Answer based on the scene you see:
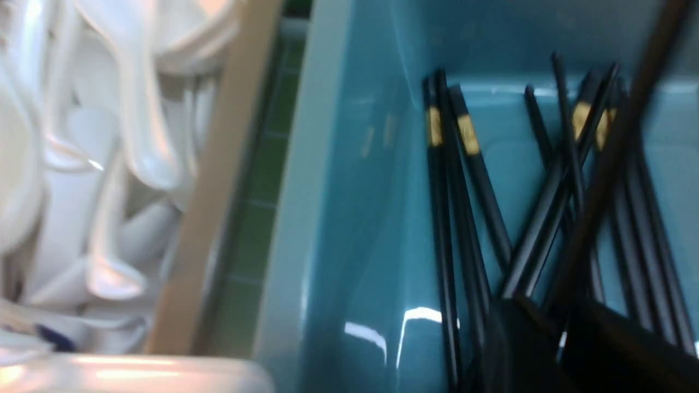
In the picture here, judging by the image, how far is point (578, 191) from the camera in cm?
21.5

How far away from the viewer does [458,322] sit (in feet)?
0.693

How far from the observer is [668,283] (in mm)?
200

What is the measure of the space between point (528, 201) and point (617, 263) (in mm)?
44

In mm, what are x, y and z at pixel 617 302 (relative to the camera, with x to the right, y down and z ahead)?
(106, 40, 204)

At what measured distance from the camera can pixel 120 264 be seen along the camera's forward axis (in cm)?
15.8

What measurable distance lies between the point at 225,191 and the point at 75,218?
0.176 ft

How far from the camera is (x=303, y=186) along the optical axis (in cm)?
15.3

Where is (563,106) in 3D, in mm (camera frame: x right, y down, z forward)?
(94, -46, 230)

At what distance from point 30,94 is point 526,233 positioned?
8.32 inches

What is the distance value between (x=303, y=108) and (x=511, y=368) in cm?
10.7

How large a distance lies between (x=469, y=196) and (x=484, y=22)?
0.259 feet

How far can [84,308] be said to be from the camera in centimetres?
16.3

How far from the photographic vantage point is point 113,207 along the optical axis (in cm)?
16.5

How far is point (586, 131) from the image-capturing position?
22.4 centimetres

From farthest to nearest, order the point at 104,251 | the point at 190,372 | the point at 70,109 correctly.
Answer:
the point at 70,109 > the point at 104,251 > the point at 190,372

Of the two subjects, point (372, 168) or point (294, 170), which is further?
point (372, 168)

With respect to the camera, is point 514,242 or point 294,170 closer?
point 294,170

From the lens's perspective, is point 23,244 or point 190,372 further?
point 23,244

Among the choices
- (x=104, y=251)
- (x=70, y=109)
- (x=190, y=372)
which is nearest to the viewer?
(x=190, y=372)

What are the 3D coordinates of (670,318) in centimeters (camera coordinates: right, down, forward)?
(12.2, 4.4, 19.5)

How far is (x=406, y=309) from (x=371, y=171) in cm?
6.5

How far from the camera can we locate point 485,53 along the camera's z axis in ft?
0.797
